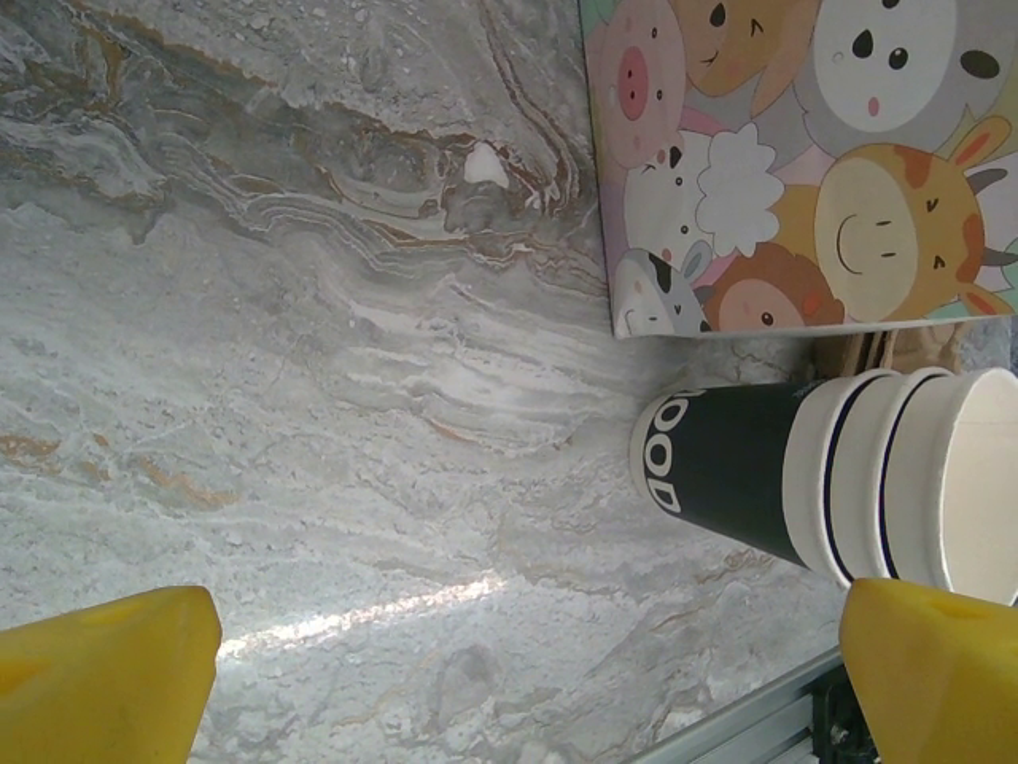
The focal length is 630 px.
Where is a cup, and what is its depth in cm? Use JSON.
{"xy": [856, 460], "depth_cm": 20.9}
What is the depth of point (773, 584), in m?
0.39
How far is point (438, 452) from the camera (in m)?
0.26
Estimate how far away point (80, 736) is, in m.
0.07
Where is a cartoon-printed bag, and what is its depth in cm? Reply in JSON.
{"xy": [807, 159], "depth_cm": 19.4}
